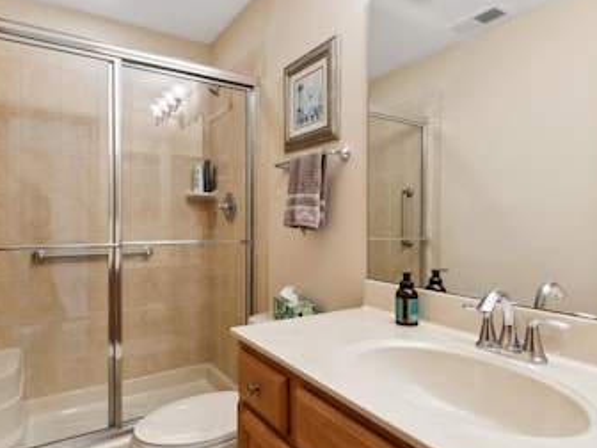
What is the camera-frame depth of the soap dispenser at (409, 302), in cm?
116.0
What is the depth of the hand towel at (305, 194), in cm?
156.6
